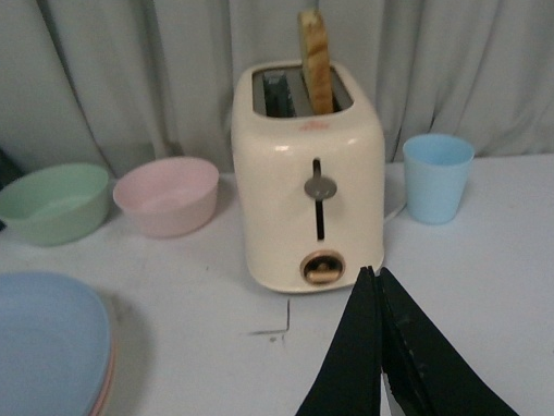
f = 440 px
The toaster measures 4.8 in across.
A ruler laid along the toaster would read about 7.0 in.
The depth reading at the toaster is 13.0 in.
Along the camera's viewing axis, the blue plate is 14.6 in out.
